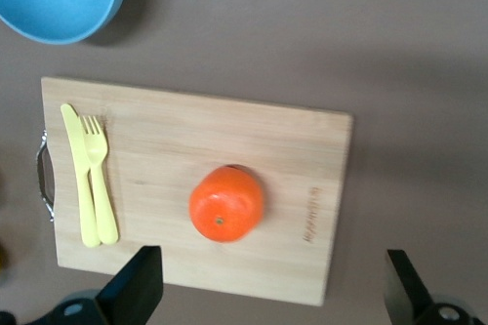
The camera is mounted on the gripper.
On which side of the orange @ <226, 203>, right or left as the camera sees it, should a brace go so it doesn't tip when the gripper pushes it sideways?
A: right
B: left
B
With the camera held level facing south, which way from centre lies the cutting board @ <170, 138>, east or west?
A: west
B: east
B
